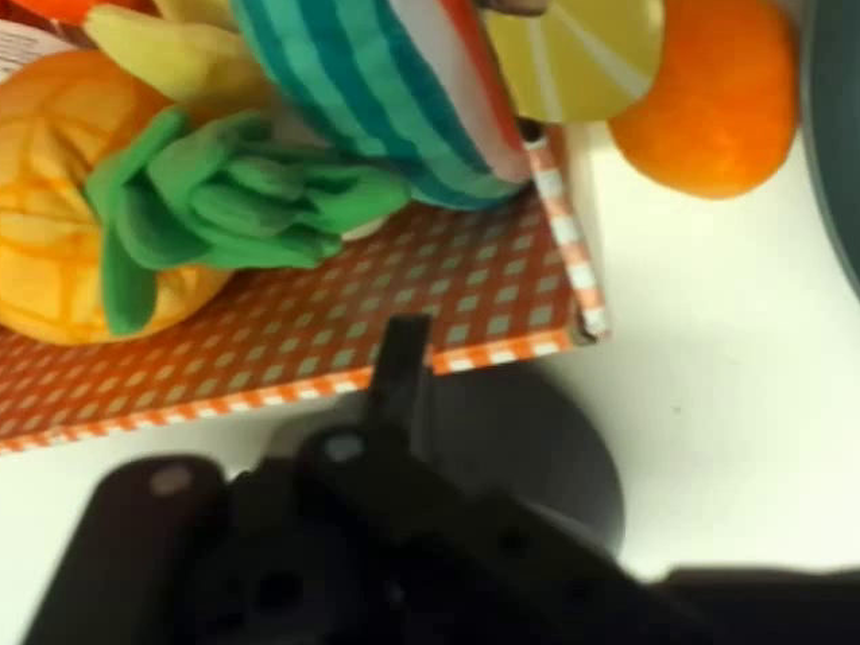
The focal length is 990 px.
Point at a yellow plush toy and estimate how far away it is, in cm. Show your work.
Position in the image: (69, 112)
Edges: (11, 329), (76, 51)
Apparent size = √((76 - 11)² + (329 - 51)²) = 285 px
True size ≈ 8.1 cm
Distance from the camera = focal length × true size / apparent size = 990 × 8.1 / 285 = 28.1 cm
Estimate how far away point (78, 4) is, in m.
0.281
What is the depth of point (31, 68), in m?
0.279
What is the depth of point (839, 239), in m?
0.255
